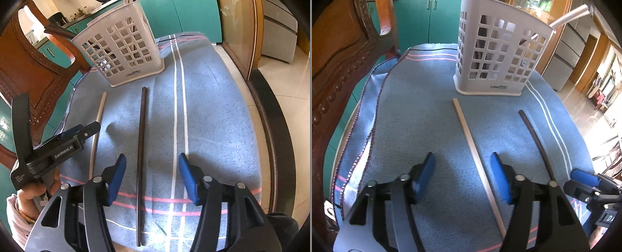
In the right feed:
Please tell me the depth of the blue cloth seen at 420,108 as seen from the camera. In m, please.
That's 0.156 m.
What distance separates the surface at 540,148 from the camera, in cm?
I'd estimate 14.3 cm.
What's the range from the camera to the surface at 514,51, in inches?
Estimated at 5.4 in.
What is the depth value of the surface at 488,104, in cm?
It's roughly 18.4 cm from the lens.
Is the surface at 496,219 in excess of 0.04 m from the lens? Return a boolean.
true
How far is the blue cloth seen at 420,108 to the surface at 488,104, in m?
Close to 0.103 m.
